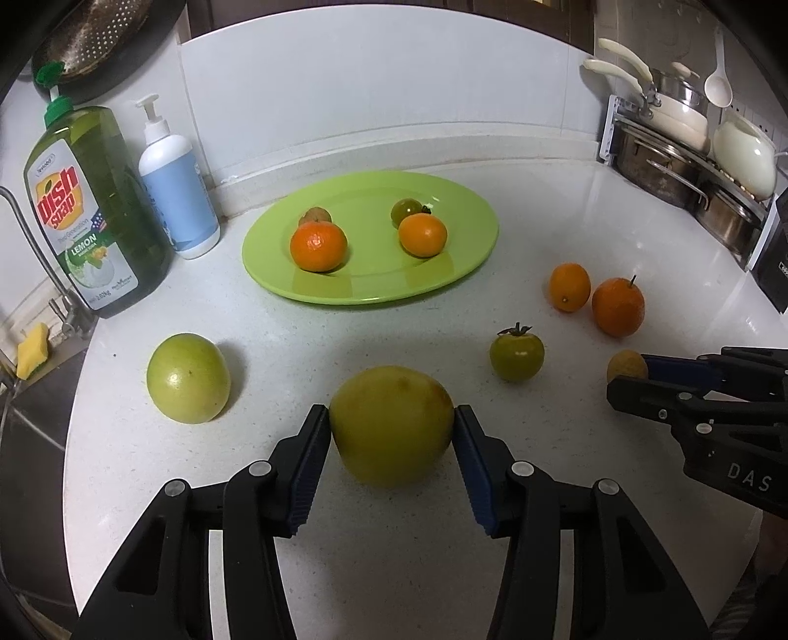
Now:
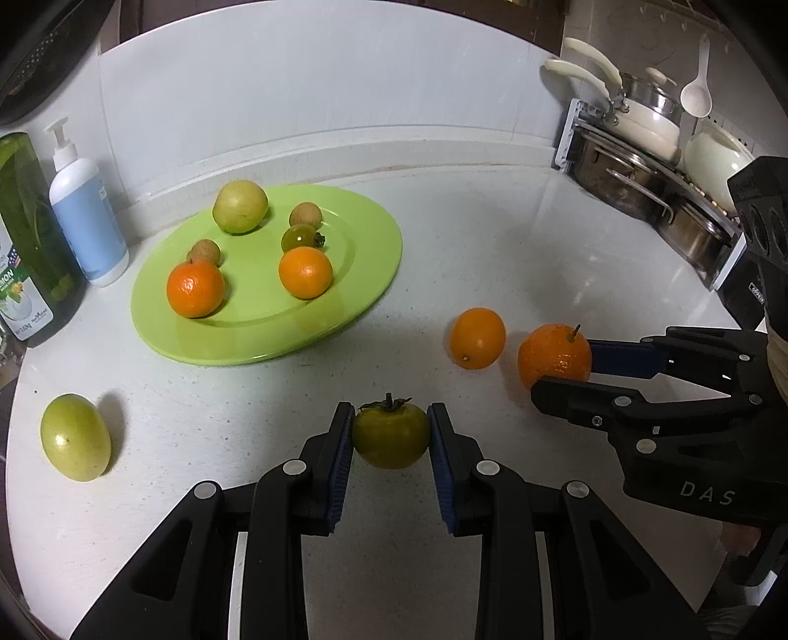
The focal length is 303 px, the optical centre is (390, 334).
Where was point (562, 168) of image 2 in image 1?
[606, 160]
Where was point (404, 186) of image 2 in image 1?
[476, 176]
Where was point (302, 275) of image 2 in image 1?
[423, 235]
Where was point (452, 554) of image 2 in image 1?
[575, 455]
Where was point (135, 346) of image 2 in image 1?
[246, 302]
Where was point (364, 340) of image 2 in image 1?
[479, 290]
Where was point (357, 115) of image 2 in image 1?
[429, 112]
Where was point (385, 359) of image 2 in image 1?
[499, 304]
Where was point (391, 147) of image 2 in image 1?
[460, 141]
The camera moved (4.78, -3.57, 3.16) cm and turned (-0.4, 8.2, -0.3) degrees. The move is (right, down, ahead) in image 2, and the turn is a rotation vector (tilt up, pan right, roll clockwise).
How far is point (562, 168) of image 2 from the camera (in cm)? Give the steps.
Same point in image 1: (606, 160)
Lens distortion: too large to triangulate
Depth by eye ~ 48.2 cm
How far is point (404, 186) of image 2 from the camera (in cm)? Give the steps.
Same point in image 1: (476, 176)
Lens distortion: too large to triangulate
Depth by eye ~ 33.4 cm
